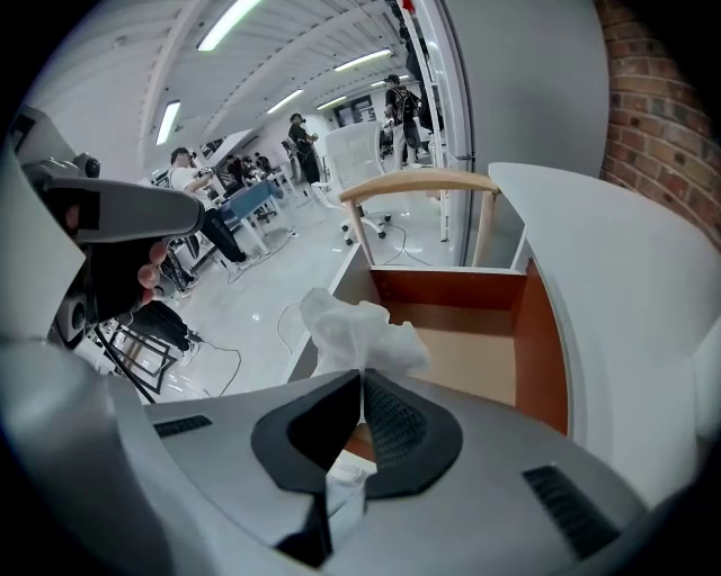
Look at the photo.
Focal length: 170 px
Estimate how far from the lens the spot at pixel [288, 279] is. (Unit: centimeters)
Answer:
It's roughly 146 centimeters from the lens.
I need to know if the spot at pixel [514, 348] is closer than 18 centimeters to the camera.
Answer:
no
How far does the spot at pixel [328, 240] lie from the point of view of this shot? (Unit: centimeters)
Answer:
About 171 centimeters from the camera.
From where this photo was taken, how far away is the spot at pixel [219, 242]? (Unit: centimeters)
Answer:
Roughly 157 centimeters from the viewpoint.
Who's farther from the camera here, the spot at pixel [248, 303] or the spot at pixel [275, 268]?
Answer:
The spot at pixel [275, 268] is more distant.
So how far away from us is the spot at pixel [246, 385] in this picture? (Unit: centimeters)
Answer:
That's 86 centimeters.
